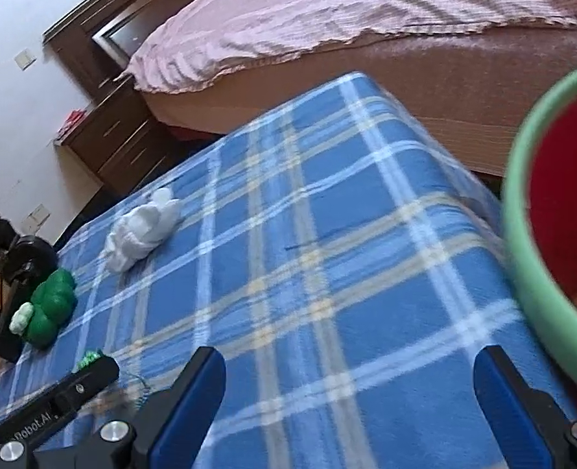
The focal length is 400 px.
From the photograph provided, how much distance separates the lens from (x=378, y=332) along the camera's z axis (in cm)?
18.4

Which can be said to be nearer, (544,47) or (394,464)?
(394,464)

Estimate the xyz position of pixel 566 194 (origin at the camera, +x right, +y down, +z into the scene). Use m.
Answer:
(0.179, -0.028, 0.213)

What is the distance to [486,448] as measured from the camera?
0.12m

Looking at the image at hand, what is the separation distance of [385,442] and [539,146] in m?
0.17

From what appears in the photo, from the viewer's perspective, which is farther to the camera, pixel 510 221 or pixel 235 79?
pixel 235 79

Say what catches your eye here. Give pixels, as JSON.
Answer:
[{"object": "toy", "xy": [89, 355]}]

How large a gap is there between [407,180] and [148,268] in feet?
0.76

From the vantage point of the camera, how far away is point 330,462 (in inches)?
6.05

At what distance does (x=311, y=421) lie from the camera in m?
0.17

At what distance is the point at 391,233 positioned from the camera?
221 millimetres

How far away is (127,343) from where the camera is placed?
287 millimetres

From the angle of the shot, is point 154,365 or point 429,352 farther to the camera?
point 154,365

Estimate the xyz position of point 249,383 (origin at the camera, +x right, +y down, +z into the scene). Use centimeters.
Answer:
(-2.3, 8.0, 20.5)

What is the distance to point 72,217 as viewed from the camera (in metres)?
1.94

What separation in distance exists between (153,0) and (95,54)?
16.62 inches

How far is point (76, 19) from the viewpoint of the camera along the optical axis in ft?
5.37

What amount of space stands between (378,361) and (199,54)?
4.470ft
